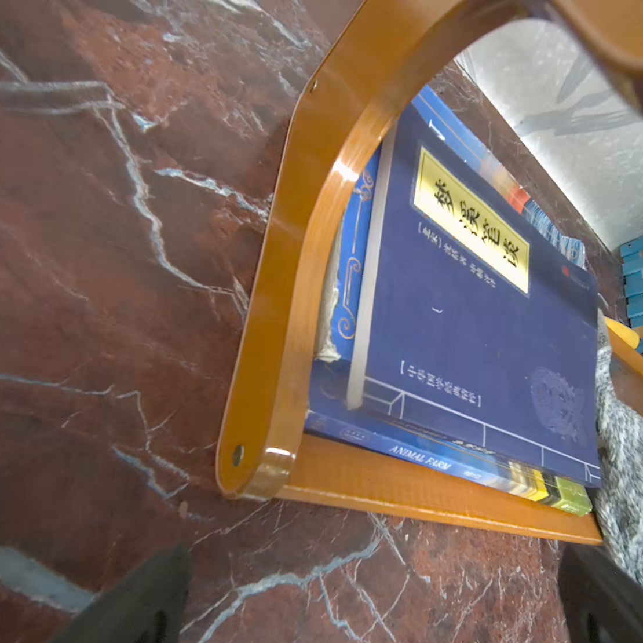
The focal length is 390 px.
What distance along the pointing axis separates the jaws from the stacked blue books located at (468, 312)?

Around 10.1 cm forward.

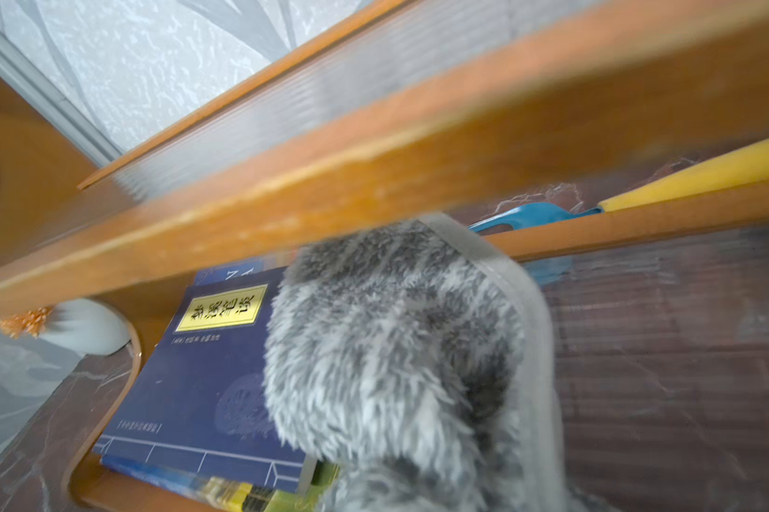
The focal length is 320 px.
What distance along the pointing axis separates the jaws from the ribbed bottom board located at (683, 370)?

Around 4.8 cm forward.

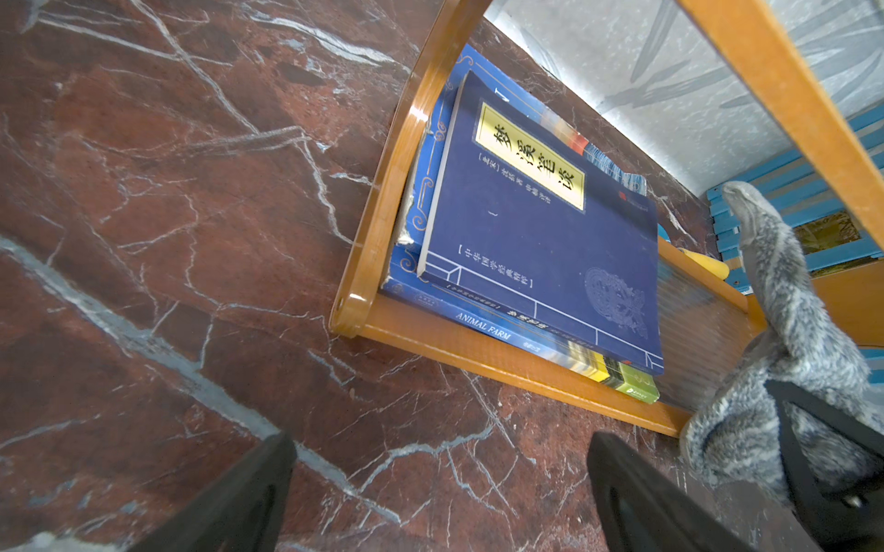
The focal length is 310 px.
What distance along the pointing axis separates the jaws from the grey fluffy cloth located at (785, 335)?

Around 8.8 cm forward.

